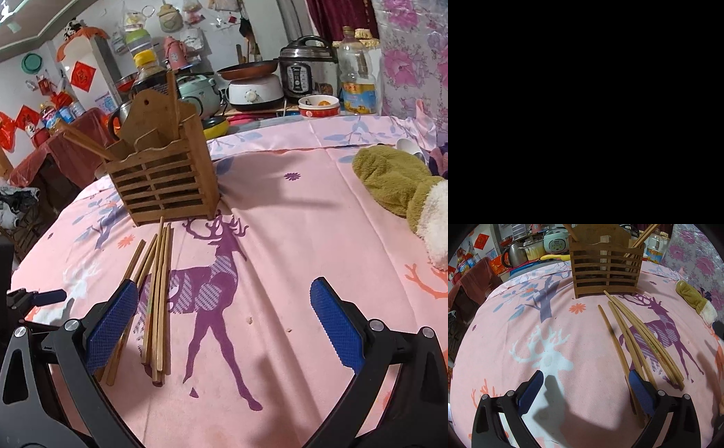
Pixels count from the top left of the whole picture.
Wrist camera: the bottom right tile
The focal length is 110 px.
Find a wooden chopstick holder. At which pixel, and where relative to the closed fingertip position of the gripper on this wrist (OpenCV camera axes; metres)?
[606,270], offset (0.038, -0.170, 0.038)

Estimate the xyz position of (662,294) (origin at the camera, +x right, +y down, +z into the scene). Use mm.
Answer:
(215, -134, 224)

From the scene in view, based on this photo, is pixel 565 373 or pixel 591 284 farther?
pixel 591 284

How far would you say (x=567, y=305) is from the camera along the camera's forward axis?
19.4 cm

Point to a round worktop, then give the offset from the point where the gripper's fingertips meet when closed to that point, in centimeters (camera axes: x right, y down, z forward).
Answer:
(499, 331), offset (-17.8, -5.6, 3.4)

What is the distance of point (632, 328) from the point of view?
160 millimetres

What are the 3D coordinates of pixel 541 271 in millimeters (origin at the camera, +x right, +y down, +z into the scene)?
(-169, -258, 305)

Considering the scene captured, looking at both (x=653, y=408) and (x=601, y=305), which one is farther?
(x=601, y=305)

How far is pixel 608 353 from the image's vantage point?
0.14 metres

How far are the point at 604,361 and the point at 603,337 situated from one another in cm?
3.7

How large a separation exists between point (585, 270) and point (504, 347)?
0.657ft

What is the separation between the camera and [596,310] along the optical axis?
18.3cm

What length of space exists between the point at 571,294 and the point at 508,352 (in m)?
0.17

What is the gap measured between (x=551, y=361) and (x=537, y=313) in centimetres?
10.5

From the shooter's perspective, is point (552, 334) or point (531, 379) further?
point (552, 334)

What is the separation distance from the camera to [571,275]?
0.28 m

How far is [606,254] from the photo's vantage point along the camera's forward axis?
0.462 ft

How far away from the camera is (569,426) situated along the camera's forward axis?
8.7 centimetres

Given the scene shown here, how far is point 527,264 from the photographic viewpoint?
20.86 inches
